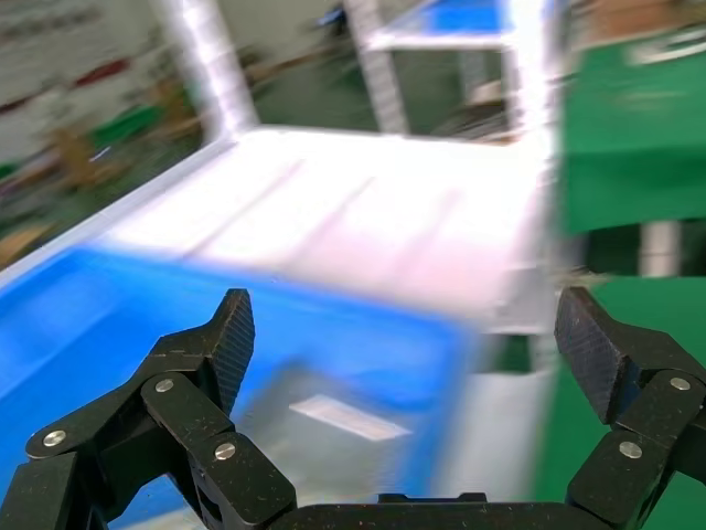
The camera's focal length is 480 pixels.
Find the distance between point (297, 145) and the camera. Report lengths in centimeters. 72.0 centimeters
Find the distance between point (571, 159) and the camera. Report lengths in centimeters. 138.9 centimeters
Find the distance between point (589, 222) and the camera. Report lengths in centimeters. 145.8 centimeters
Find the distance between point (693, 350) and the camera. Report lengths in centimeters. 62.9 centimeters
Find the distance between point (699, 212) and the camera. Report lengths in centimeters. 131.2 centimeters
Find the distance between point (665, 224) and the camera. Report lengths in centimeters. 147.8 centimeters
